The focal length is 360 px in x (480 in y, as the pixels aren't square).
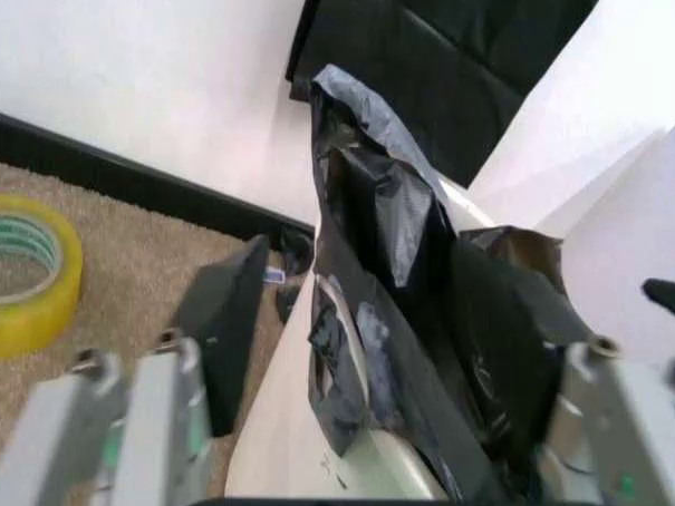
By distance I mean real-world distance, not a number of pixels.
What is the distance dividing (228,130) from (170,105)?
0.072 m

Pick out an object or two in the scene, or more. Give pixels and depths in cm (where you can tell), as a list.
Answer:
- bin wall (292,438)
- garbage bag (376,204): 23.6 cm

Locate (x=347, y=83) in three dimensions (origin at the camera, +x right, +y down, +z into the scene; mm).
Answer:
(7, -93, 266)

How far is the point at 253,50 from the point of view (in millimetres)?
425

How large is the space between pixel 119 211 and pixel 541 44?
0.564 meters

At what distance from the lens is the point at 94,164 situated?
0.447 m

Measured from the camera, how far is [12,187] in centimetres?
41.1

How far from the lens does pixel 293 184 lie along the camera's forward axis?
0.541m

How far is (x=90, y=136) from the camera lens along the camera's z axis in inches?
17.10

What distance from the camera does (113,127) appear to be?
1.427ft

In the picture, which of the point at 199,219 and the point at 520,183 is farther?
the point at 520,183

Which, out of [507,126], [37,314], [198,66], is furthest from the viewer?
[507,126]

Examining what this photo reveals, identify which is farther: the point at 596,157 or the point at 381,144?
the point at 596,157

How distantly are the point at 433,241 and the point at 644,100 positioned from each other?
580 mm

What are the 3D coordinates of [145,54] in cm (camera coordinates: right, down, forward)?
(-21.5, -16.7, 39.9)

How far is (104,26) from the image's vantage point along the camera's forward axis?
1.231ft

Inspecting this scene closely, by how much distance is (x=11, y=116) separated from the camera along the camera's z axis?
1.318ft

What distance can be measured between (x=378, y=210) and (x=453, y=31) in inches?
11.17
